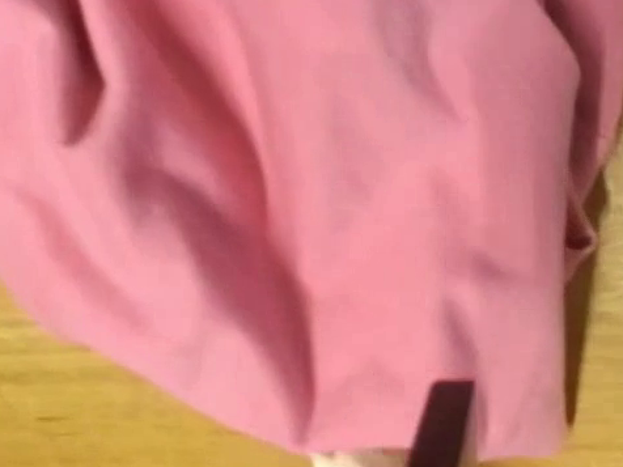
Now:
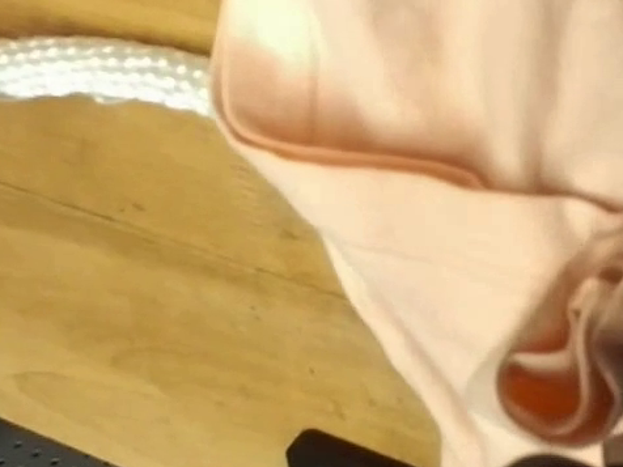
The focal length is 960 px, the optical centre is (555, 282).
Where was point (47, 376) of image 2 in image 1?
out of view
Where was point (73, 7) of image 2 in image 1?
out of view
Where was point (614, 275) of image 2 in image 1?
out of view
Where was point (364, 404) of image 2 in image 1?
out of view
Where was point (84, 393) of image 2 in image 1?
out of view
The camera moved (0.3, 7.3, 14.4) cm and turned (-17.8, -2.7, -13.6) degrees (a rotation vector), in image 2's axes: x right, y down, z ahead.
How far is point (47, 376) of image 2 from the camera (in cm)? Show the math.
Same point in image 1: out of view, so can't triangulate
Depth by eye ~ 38.7 cm
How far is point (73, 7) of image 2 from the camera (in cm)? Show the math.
Same point in image 1: out of view, so can't triangulate
Depth by eye ~ 24.7 cm
